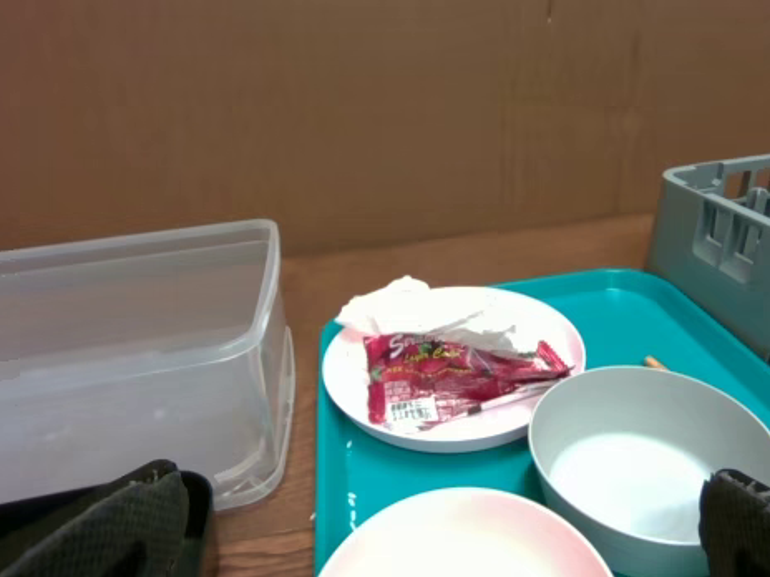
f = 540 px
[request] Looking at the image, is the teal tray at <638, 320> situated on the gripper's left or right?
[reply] right
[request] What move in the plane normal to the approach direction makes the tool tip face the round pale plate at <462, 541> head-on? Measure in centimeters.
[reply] 0.8 centimeters right and 13.4 centimeters down
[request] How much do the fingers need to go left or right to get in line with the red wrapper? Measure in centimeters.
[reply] 0.7 centimeters left
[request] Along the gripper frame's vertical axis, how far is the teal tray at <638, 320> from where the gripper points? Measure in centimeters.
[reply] 14.0 centimeters down
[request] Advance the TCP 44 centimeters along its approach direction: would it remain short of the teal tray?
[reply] no
